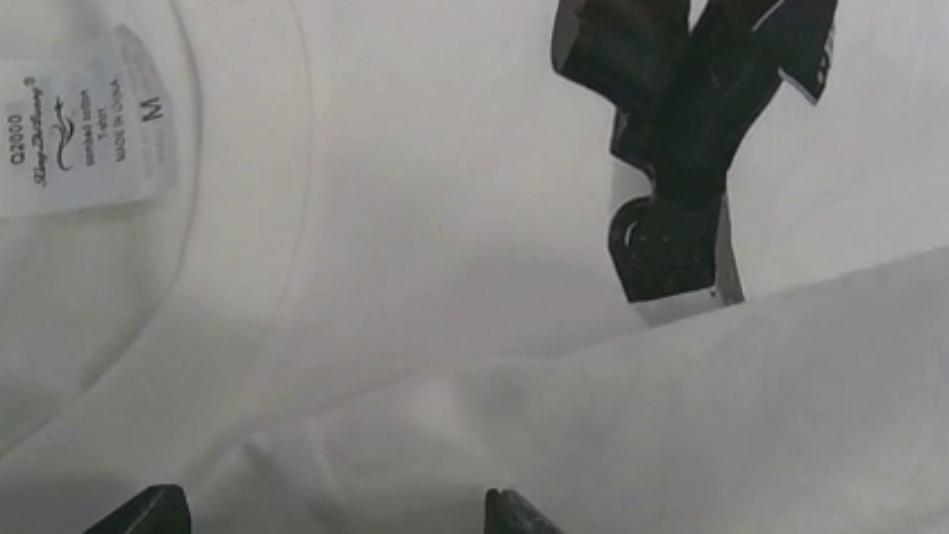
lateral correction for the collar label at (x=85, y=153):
left
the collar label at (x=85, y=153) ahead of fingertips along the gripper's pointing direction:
48 mm
